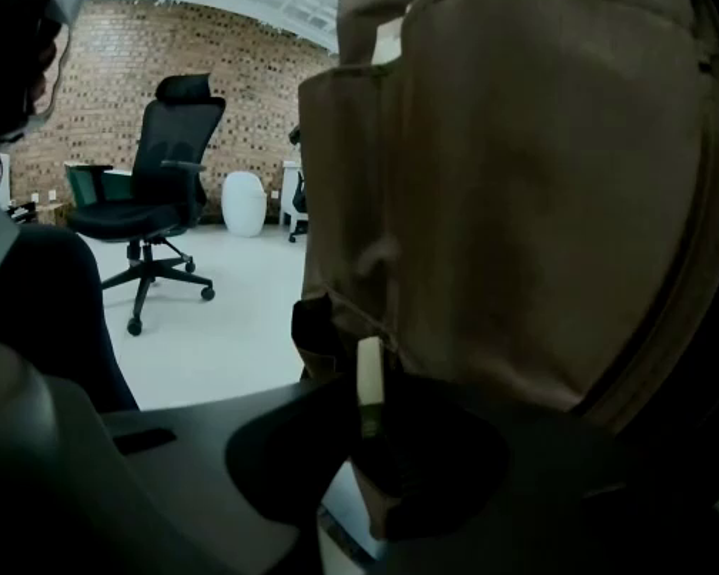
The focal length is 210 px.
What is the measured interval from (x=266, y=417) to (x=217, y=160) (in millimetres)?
2784

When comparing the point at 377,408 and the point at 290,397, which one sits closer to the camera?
the point at 290,397

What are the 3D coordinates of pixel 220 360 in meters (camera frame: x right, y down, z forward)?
(-0.513, 0.277, 0.721)

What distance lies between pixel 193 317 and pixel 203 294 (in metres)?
0.15

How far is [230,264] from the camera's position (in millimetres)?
1422

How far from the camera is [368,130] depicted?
0.11 metres

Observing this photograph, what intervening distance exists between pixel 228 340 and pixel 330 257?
854 mm

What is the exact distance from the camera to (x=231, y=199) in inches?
75.77

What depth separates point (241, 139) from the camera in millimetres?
1920

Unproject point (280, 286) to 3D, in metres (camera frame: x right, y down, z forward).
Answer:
(-0.484, -0.004, 1.286)

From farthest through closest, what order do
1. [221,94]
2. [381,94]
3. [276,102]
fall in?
[276,102], [221,94], [381,94]

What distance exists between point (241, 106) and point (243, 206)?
1170 mm

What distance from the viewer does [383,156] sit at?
0.355 feet

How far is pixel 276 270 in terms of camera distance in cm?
146.8

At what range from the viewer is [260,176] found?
7.386ft

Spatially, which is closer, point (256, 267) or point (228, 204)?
point (256, 267)

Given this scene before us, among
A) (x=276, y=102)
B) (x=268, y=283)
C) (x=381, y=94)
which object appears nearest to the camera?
(x=381, y=94)

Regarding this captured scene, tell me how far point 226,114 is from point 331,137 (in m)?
2.74

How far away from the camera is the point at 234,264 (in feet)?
4.71

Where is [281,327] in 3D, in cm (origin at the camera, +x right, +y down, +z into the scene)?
(-35.4, 18.5, 96.1)

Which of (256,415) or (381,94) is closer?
(256,415)

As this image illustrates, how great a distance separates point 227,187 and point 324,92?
2427 mm

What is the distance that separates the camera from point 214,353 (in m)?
0.74
